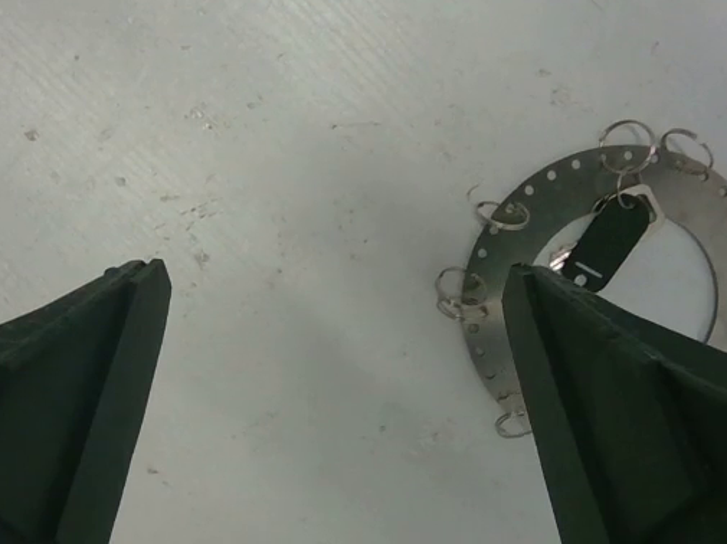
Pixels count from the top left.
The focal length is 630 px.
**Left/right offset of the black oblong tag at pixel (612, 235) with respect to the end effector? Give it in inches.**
4.7 in to the right

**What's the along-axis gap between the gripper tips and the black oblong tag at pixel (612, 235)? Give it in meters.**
0.081 m

